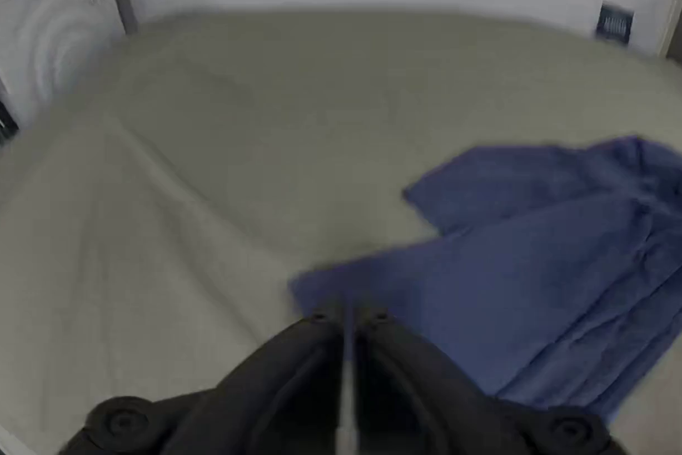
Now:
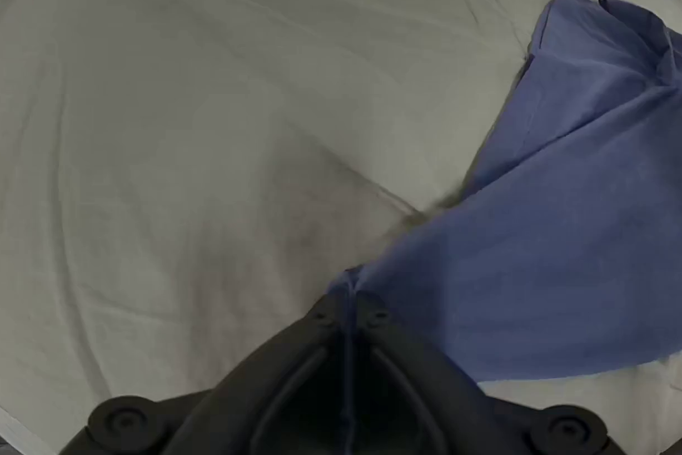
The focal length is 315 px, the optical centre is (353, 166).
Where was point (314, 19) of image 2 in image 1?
[288, 226]
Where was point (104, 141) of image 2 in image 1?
[147, 319]
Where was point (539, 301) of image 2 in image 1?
hidden
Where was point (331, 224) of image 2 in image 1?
hidden
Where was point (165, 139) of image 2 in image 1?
[189, 324]
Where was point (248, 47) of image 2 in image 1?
[241, 254]
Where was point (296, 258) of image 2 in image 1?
hidden
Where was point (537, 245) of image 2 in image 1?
hidden
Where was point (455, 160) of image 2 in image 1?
hidden
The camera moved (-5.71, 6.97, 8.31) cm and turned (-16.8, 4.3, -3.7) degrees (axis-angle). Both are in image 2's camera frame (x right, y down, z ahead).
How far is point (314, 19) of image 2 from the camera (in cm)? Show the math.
In image 1: (288, 226)
Lens distortion: too large to triangulate
Depth by eye ≈ 20.5 cm
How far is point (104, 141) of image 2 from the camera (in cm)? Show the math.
In image 1: (147, 319)
Lens distortion: too large to triangulate
Depth by eye ≈ 14.7 cm
